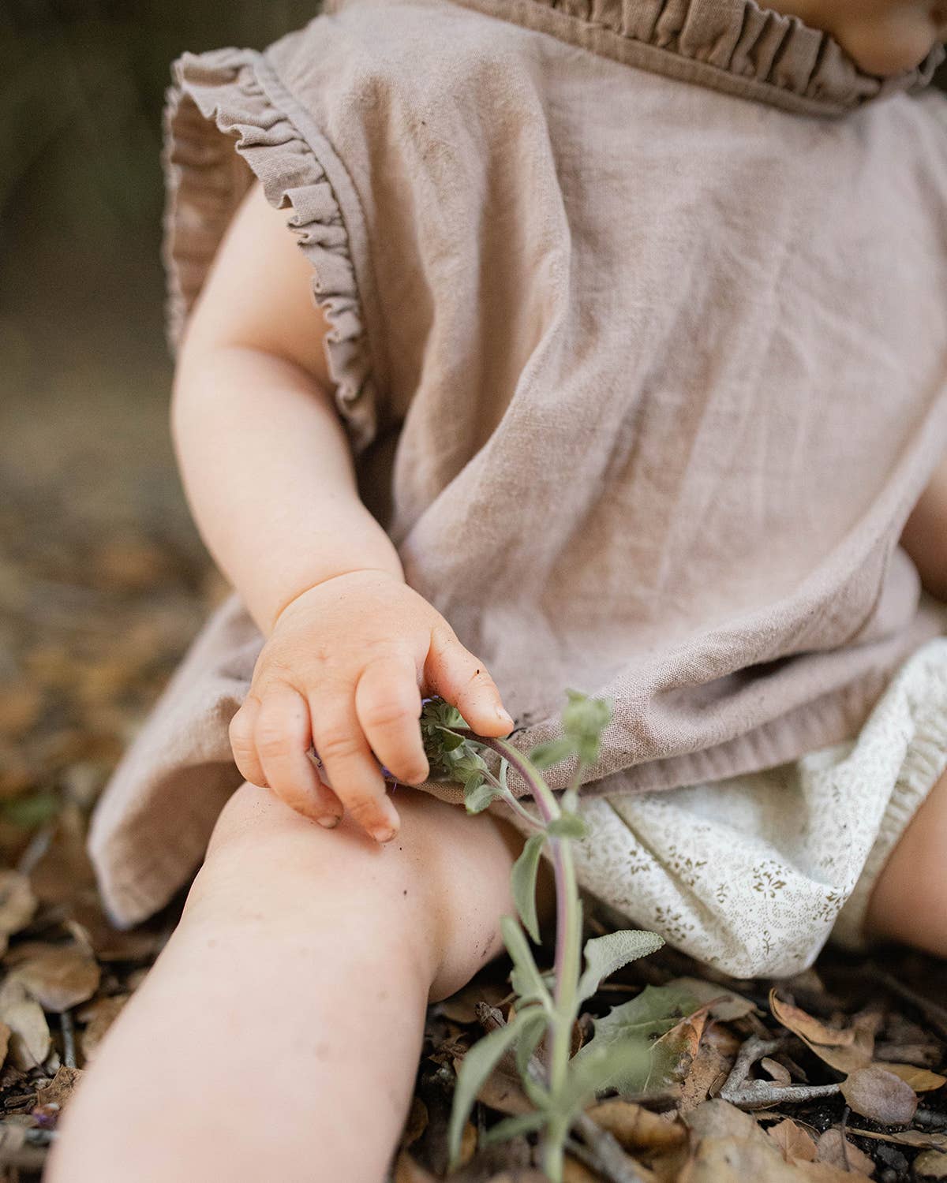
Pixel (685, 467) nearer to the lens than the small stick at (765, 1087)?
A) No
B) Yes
A)
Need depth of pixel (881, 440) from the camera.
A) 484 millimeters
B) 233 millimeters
A)
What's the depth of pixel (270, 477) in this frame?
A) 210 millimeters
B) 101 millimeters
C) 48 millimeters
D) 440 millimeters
D)
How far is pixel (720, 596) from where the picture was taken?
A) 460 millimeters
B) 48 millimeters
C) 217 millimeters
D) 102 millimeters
A)
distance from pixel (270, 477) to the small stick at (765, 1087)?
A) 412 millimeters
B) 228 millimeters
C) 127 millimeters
B)
